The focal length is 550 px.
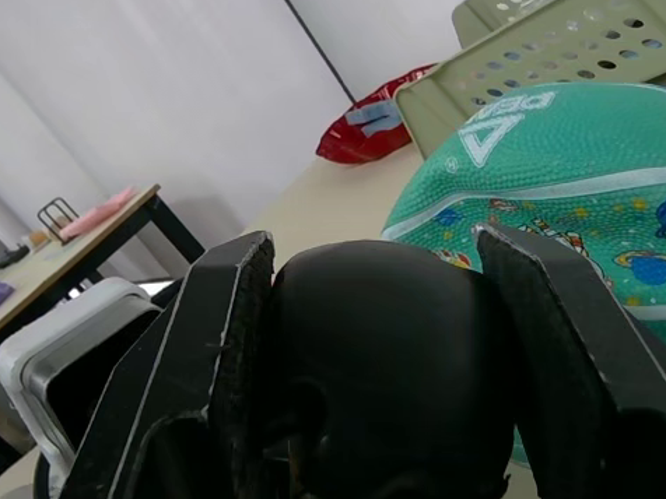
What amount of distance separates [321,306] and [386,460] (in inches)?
0.87

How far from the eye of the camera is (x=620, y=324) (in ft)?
0.212

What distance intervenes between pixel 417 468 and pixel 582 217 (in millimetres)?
147

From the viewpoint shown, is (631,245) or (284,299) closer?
(284,299)

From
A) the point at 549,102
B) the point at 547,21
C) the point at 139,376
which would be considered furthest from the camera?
the point at 547,21

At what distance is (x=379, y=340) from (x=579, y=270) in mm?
27

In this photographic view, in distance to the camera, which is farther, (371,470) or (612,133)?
(612,133)

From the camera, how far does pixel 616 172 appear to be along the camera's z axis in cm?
17.9

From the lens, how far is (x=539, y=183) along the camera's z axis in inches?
7.69

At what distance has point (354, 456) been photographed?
6.6cm

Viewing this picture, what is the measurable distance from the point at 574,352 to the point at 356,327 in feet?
0.088

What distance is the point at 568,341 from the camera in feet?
0.211

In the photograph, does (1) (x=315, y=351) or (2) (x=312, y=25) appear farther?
(2) (x=312, y=25)

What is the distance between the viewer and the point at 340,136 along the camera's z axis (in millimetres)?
835

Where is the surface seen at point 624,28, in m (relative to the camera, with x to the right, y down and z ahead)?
(0.239, -0.181, 0.437)

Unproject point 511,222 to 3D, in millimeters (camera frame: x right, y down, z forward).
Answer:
(67, -10, 206)

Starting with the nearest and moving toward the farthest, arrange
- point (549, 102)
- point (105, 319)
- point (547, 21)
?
point (105, 319) → point (549, 102) → point (547, 21)

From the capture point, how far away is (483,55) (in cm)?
49.6

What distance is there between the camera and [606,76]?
0.465 meters

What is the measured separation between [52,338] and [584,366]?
15.1 centimetres

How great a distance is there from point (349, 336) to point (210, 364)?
2.0 cm

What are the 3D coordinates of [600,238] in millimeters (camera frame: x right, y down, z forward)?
(89, -4, 184)

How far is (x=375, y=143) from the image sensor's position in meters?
0.737
